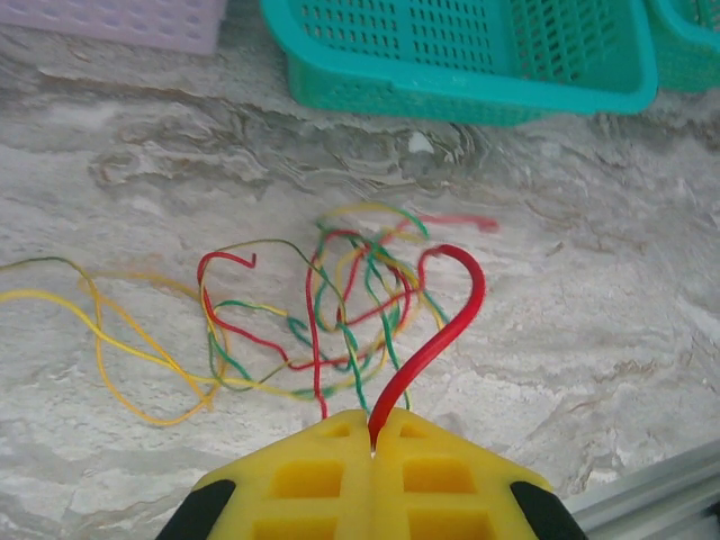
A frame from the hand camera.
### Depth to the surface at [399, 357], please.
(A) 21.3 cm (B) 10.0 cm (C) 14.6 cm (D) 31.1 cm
D

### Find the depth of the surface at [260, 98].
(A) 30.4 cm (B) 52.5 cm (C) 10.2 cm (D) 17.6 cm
A

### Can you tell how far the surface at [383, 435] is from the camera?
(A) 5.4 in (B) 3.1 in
B

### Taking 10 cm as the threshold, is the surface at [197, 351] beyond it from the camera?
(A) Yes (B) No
A

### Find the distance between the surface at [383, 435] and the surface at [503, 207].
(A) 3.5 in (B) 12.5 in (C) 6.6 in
B

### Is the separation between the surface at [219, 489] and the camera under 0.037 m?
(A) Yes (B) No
B

